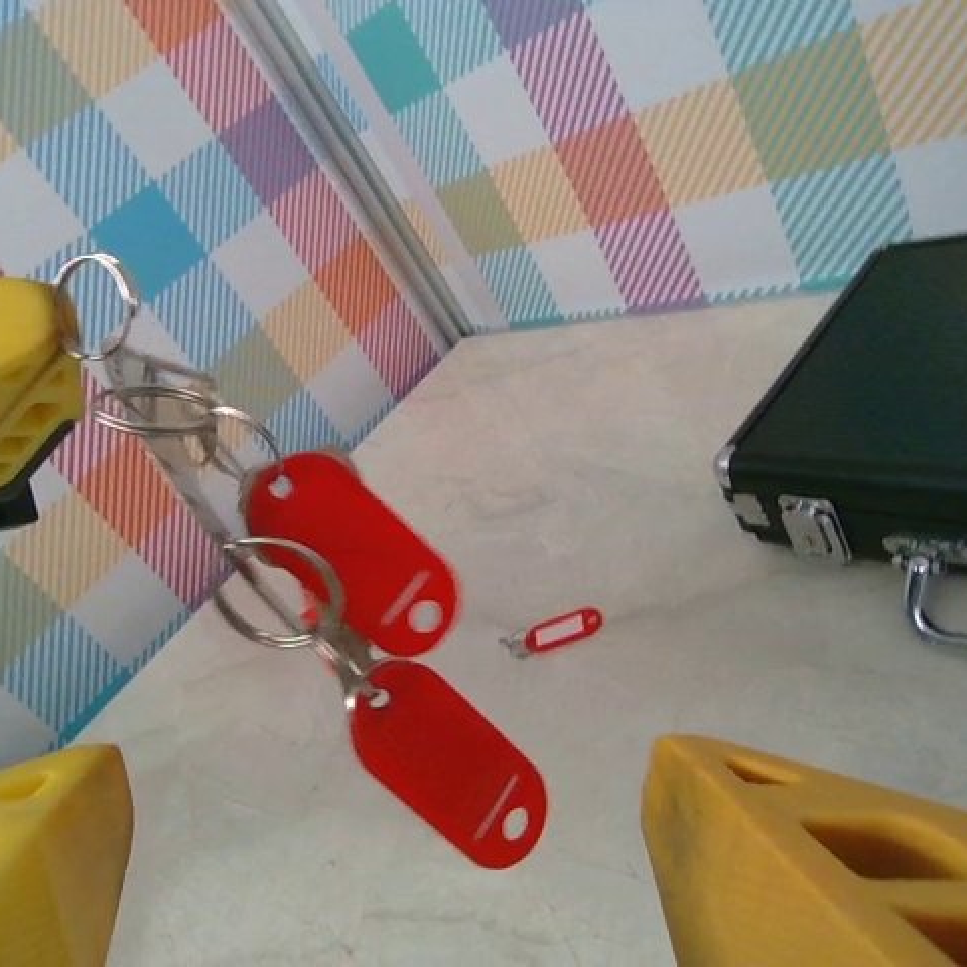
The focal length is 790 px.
### Would the metal handle at (923, 611) be in the half of this photo touching the neighbouring image if the neighbour went on the left?
no

### From which side should air be blown at the black case at (915, 393) to move it toward the photo's middle, left or right?
right

